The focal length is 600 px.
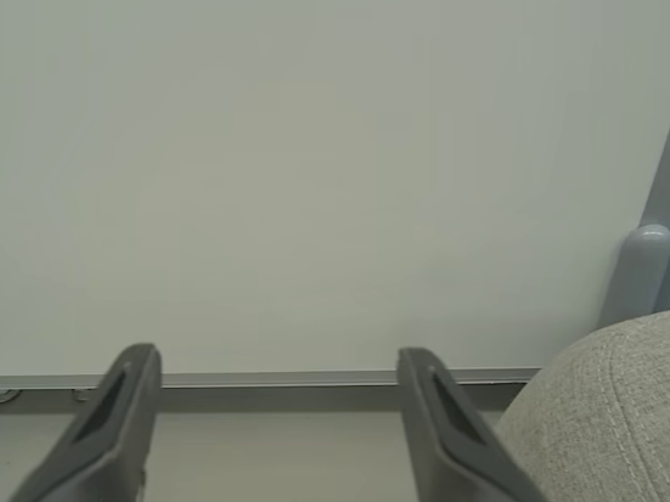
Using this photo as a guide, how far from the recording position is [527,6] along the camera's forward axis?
43.4cm

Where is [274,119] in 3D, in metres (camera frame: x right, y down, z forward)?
(-0.047, -0.099, 0.462)

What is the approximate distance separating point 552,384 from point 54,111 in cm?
39.7

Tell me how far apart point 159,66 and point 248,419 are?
1.261 ft

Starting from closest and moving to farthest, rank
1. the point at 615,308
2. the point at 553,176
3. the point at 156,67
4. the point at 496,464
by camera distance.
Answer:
the point at 496,464
the point at 156,67
the point at 553,176
the point at 615,308

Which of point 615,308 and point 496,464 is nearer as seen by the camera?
point 496,464

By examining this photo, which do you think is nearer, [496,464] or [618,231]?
[496,464]

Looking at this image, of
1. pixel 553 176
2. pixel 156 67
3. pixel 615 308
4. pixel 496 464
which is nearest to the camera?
pixel 496 464

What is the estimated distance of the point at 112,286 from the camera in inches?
20.99

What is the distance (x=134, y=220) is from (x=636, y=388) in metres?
0.396

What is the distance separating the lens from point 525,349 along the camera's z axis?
58.9cm

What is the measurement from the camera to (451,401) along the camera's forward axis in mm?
96

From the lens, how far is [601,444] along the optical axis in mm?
228

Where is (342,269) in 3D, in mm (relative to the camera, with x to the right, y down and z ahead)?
(6, 17, 535)

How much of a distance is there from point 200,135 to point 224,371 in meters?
0.248

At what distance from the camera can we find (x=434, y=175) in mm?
493

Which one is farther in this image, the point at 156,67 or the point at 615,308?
the point at 615,308

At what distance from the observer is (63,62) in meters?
0.431

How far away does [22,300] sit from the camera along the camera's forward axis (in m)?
0.538

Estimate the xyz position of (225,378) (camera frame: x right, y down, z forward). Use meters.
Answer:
(-0.113, 0.133, 0.598)

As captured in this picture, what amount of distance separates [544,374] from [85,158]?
14.73 inches

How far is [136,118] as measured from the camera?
1.496 ft

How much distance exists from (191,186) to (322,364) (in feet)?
0.733
